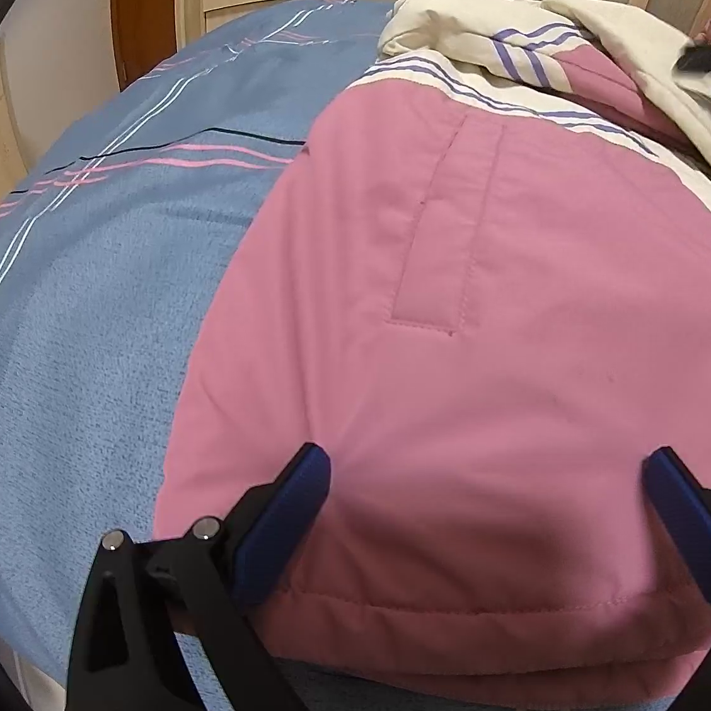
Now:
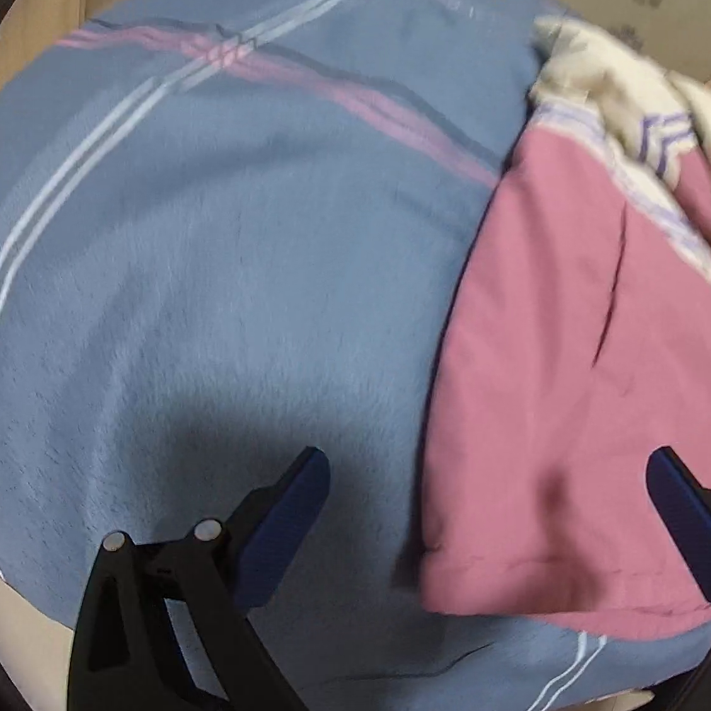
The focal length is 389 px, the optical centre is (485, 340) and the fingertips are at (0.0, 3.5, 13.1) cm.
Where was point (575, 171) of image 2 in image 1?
[383, 107]
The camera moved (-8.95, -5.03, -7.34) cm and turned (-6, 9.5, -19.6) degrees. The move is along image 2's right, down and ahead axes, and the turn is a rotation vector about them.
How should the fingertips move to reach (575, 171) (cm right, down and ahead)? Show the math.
Same point in image 1: (383, 107)
Lens distortion: too large to triangulate
Depth ≈ 22.2 cm
Right of the camera ≈ 5.6 cm
Down from the camera ≈ -10.6 cm
From the fingertips = (right, down, depth) - fingertips = (5.6, -10.6, 22.2) - (0.0, 3.5, 13.1) = (5.6, -14.1, 9.1) cm
Would closing now pinch that exact spot? no
